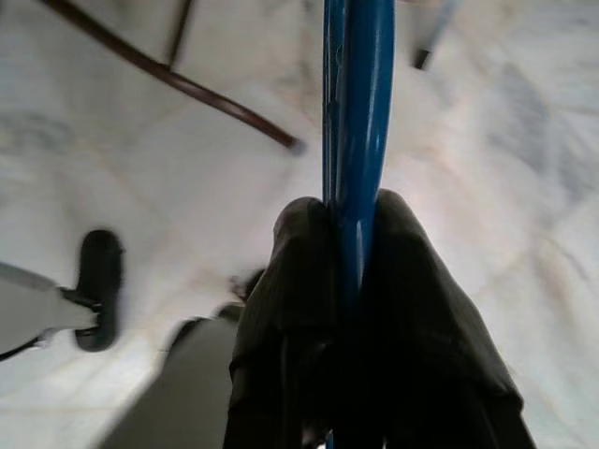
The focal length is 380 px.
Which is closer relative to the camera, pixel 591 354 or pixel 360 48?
pixel 360 48

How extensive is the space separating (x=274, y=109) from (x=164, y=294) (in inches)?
13.77

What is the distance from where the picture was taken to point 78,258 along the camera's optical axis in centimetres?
59.8

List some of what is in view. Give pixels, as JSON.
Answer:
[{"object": "pale floor", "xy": [140, 140]}, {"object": "blue plastic hanger", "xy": [354, 112]}]

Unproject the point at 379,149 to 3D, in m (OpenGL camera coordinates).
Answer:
(0.014, 0.012, -0.065)

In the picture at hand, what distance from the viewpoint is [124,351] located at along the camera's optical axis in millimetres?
609

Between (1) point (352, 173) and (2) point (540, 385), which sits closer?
(1) point (352, 173)

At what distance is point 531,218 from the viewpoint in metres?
0.627

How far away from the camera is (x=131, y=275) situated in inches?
24.12

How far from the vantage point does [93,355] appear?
61.0 centimetres

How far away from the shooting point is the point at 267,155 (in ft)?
2.035

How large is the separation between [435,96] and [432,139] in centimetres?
7.2

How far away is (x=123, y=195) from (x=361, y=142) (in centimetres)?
62.8

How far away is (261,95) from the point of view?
62.6cm

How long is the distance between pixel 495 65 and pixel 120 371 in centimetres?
80.1

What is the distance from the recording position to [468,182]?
2.055 ft

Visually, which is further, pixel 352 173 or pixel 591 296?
pixel 591 296

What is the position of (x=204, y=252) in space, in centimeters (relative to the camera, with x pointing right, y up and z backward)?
(-15.1, -5.5, -61.4)
